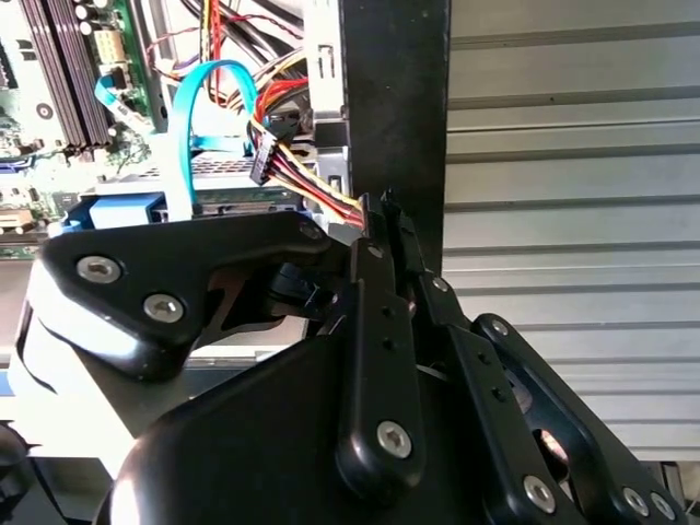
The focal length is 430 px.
the point at 549,236 distance from viewpoint: 14 inches.
depth reading for the point at 496,499: 3 inches.
the point at 42,324 z-depth: 3 inches.
the point at 22,479 camera distance: 65 inches.
true distance the point at 549,236 to the point at 496,499: 13 inches.
camera range to the point at 342,375: 3 inches.
the point at 28,230 observed depth: 14 inches.
